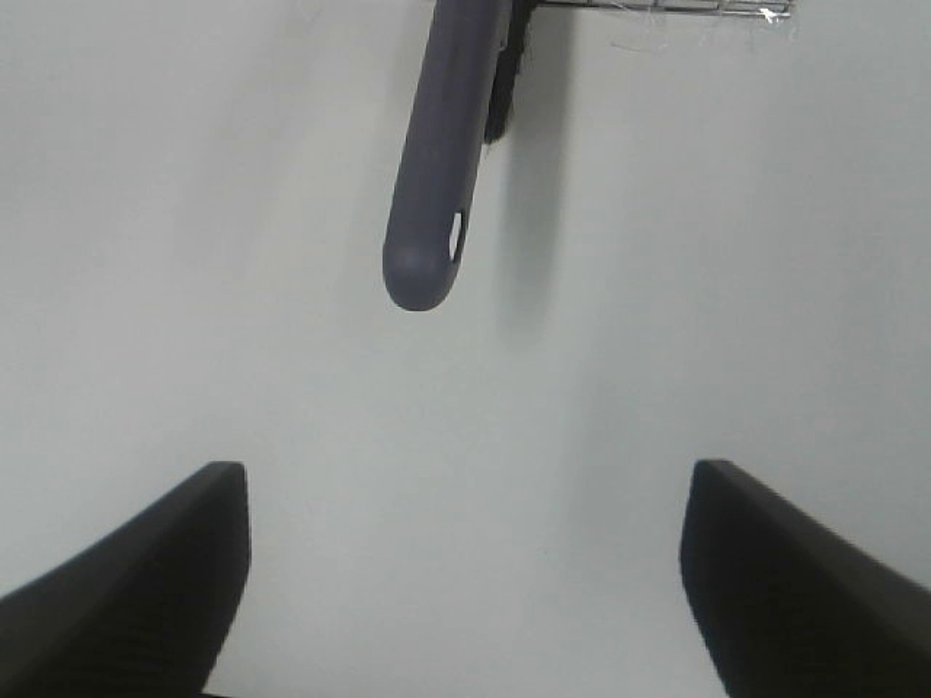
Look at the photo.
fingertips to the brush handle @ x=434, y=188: 164 millimetres
